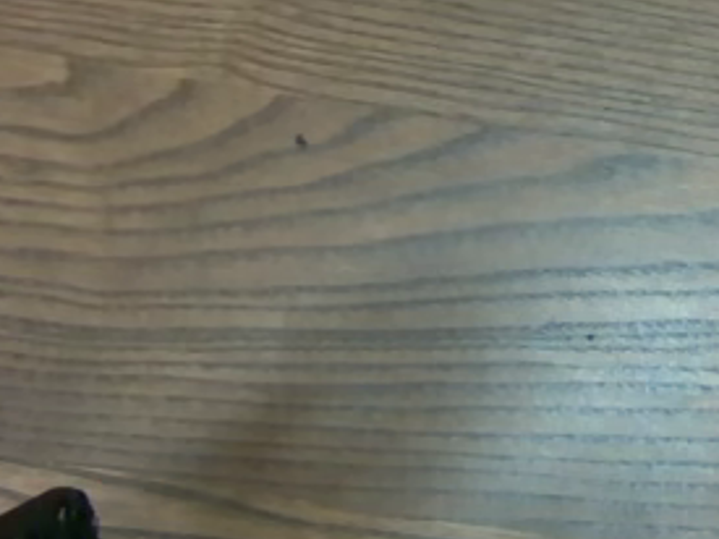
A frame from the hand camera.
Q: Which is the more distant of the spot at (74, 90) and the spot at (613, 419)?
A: spot at (74, 90)
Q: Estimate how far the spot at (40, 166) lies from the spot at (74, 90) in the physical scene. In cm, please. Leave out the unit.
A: 2.6
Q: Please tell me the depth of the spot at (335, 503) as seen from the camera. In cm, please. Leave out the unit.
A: 24.6
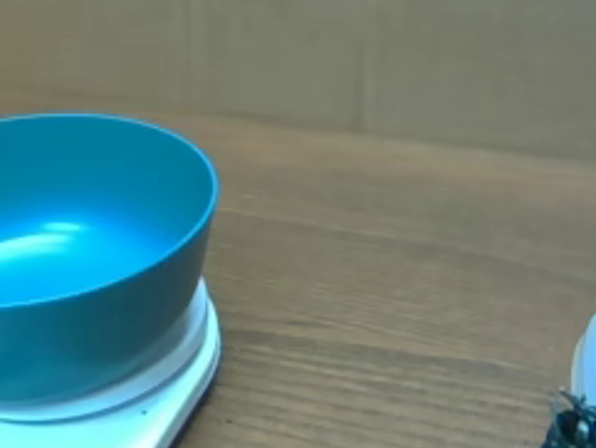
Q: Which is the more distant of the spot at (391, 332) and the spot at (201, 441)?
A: spot at (391, 332)
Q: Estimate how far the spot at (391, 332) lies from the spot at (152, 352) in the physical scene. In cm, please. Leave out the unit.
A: 14.4
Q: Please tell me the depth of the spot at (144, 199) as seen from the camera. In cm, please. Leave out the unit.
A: 39.3
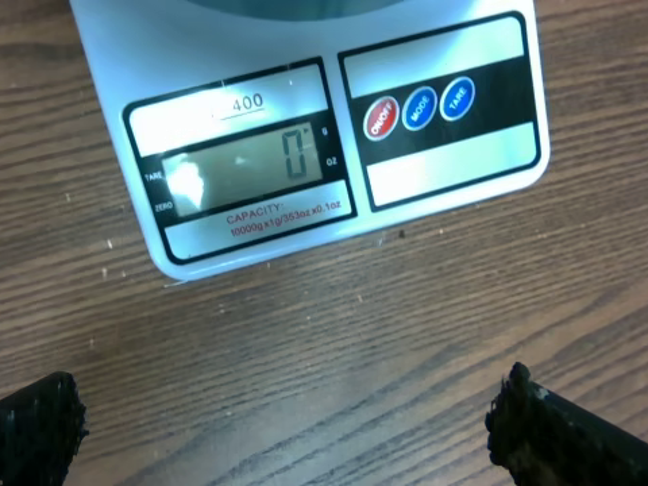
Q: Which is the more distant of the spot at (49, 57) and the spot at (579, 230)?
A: spot at (579, 230)
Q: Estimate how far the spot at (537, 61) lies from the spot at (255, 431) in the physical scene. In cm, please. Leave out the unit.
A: 17.5
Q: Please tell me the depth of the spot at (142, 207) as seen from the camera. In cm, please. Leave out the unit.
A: 14.4
